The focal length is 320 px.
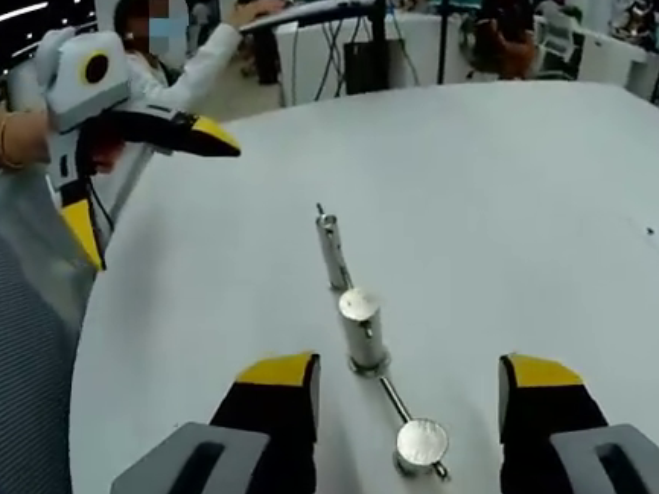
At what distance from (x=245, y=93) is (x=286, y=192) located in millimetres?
3437

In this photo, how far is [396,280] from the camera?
0.792 ft

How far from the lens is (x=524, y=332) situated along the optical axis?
187 mm

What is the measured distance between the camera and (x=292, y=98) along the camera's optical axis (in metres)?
1.885

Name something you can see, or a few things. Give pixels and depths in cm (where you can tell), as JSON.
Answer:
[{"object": "end pin", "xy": [419, 444]}, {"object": "cotter pin", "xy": [391, 399], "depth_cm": 17.6}]

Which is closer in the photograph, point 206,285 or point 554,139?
point 206,285

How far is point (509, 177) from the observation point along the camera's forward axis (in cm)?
31.2

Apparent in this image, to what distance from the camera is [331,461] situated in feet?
0.511

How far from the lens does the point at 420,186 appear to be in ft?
1.053

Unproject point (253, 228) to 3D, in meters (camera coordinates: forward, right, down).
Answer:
(0.310, -0.075, -0.017)

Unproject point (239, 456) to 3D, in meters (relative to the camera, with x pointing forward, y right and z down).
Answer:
(0.059, -0.022, 0.047)

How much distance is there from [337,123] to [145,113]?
303 mm

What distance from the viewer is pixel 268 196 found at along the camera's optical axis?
345 millimetres

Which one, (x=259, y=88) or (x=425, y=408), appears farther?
(x=259, y=88)

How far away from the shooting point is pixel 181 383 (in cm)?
20.1

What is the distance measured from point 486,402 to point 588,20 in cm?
584.4

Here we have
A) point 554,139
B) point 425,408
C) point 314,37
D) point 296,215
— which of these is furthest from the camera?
point 314,37

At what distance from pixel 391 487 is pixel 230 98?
12.222 ft
